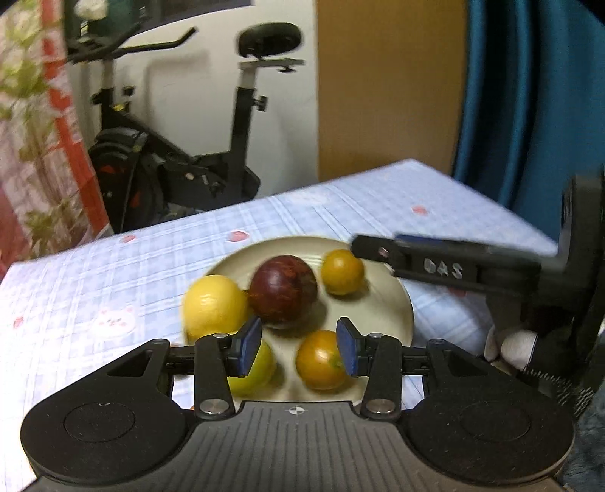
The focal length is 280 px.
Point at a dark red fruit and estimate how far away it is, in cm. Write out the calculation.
Pixel: (284, 289)
Opposite edges: (255, 312), (310, 267)
Apparent size = √((310 - 255)² + (312 - 267)²) = 71 px
Physical size ≈ 5.3 cm
Distance = focal length × physical size / apparent size = 280 × 5.3 / 71 = 20.9 cm
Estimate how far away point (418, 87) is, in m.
0.46
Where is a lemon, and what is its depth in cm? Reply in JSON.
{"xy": [213, 307], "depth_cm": 19.6}
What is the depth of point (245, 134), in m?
0.85
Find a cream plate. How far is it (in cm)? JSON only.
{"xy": [393, 310], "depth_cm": 23.4}
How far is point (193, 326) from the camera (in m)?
0.20
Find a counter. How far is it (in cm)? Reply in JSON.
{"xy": [340, 204], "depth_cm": 40.3}
